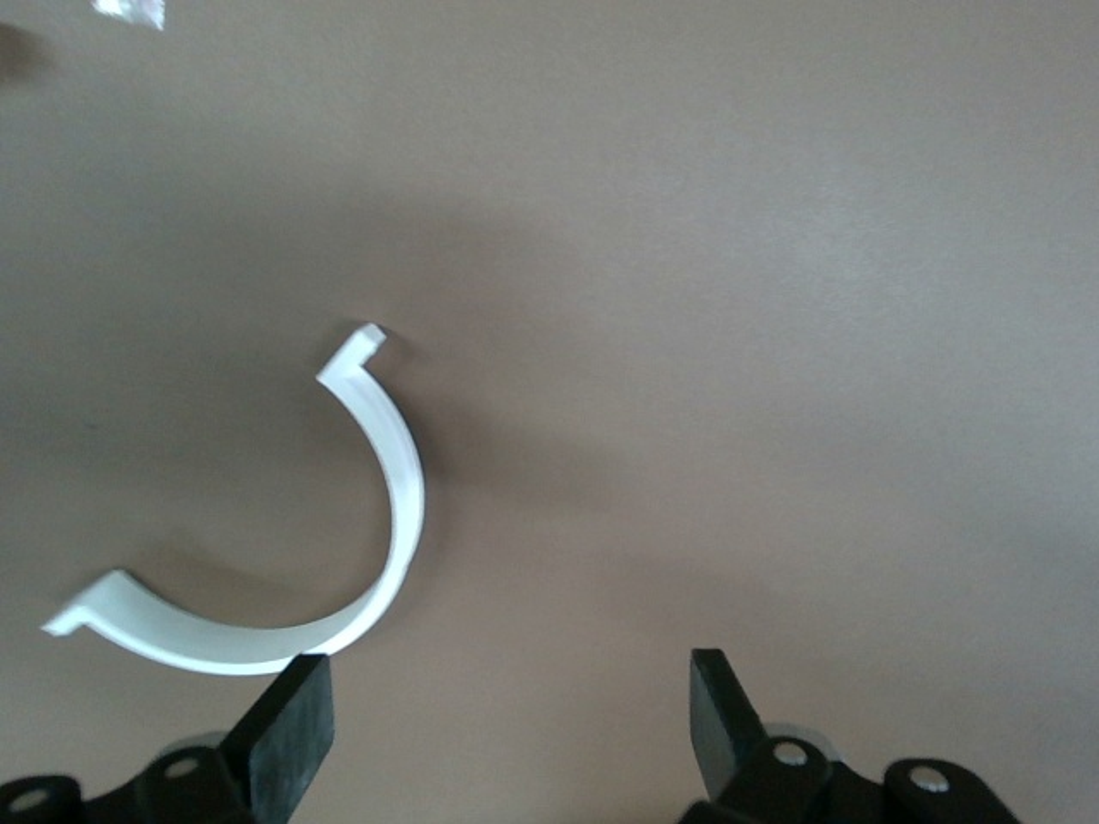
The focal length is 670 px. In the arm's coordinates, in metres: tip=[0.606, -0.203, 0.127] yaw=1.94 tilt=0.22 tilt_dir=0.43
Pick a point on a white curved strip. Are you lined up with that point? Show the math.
White curved strip: at (134, 618)
Spot straight below the gripper: (526, 468)
Gap right in the image ~ -0.175 m
Gap up in the image ~ -0.060 m
Image right, in the arm's axes = (cos(yaw), sin(yaw)) = (cos(1.94), sin(1.94)) = (-0.361, 0.933)
Image up, in the arm's axes = (-sin(yaw), cos(yaw)) = (-0.933, -0.361)
Move = gap right * image right + gap up * image up = -0.175 * (-0.361, 0.933) + (-0.060) * (-0.933, -0.361) = (0.119, -0.142) m
Target = tip + move = (0.606, -0.203) + (0.119, -0.142) = (0.725, -0.345) m
Length of the move = sqrt(0.119**2 + (-0.142)**2) = 0.185 m
Lined up (within 0.02 m)? 0.185 >= 0.02, so no
